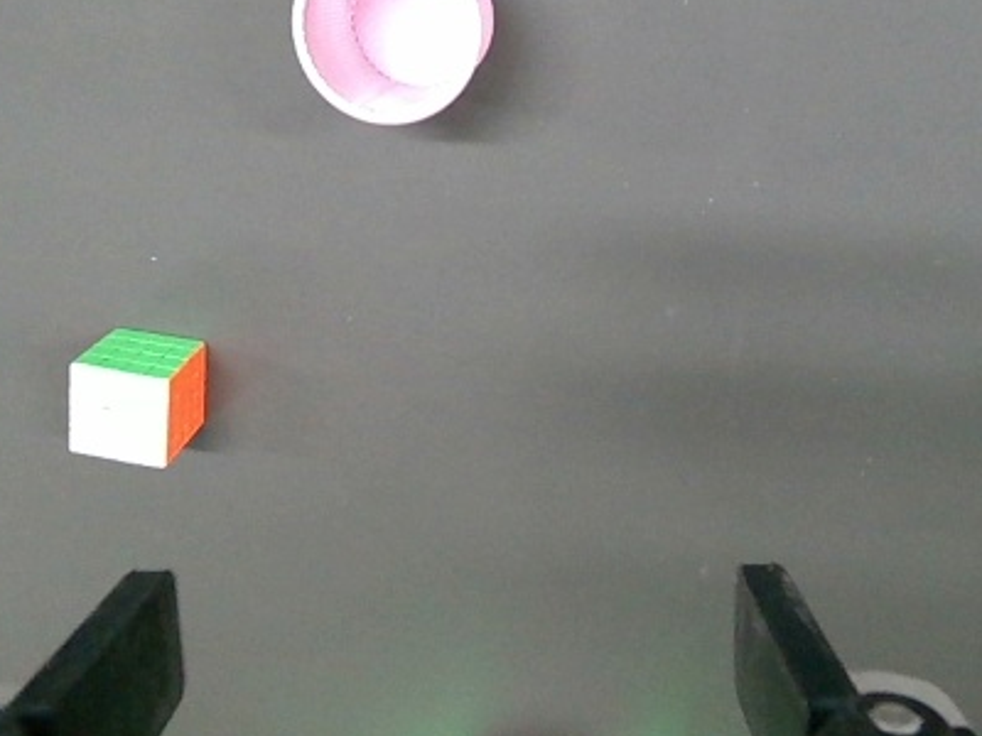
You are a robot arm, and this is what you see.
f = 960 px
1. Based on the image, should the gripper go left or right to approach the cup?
Left.
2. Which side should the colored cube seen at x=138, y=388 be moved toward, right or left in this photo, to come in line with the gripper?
Right.
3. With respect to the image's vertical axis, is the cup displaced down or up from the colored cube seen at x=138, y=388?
Up.
